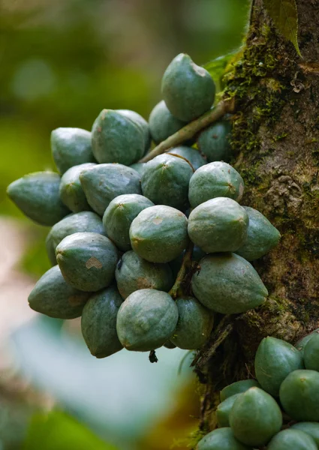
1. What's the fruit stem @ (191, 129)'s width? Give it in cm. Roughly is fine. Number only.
1
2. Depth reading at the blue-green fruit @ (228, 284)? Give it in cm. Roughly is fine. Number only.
46
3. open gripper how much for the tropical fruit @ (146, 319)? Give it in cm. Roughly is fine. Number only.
4
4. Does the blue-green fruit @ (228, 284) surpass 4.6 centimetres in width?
no
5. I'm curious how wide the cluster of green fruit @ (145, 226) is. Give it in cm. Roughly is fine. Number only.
17
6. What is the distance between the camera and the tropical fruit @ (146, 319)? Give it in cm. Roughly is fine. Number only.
45
